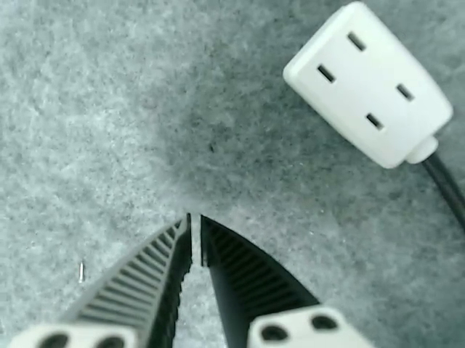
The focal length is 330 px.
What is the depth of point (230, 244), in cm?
10.6
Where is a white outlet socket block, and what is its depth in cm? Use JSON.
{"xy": [370, 83], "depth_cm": 10.0}
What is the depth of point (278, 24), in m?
0.114
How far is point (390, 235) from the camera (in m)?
0.129
